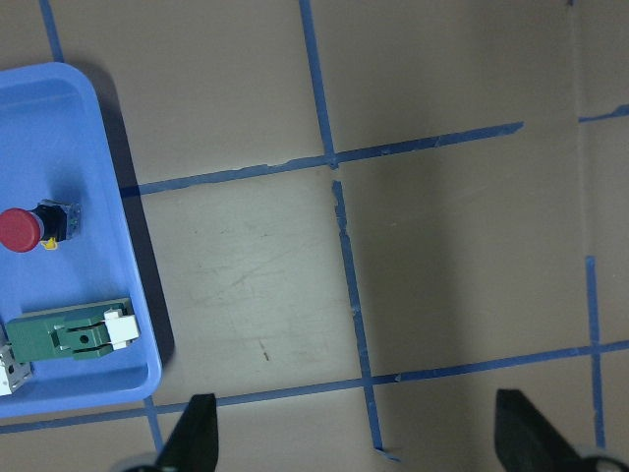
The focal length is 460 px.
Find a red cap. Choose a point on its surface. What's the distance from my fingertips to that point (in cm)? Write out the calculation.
Where the fingertips would meet: pixel (352, 401), depth: about 16.0 cm
Red cap: pixel (21, 231), depth: about 38.6 cm
Forward = object depth - fingertip depth = 38.6 - 16.0 = 22.6 cm
Right of the fingertips: about -26.4 cm
Down from the fingertips: about -6.3 cm
Distance = sqrt(forward^2 + right^2 + down^2) = sqrt(22.6^2 + (-26.4)^2 + (-6.3)^2) = 35.3 cm
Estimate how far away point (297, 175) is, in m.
0.45
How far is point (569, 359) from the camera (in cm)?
48.0
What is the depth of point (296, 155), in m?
0.44
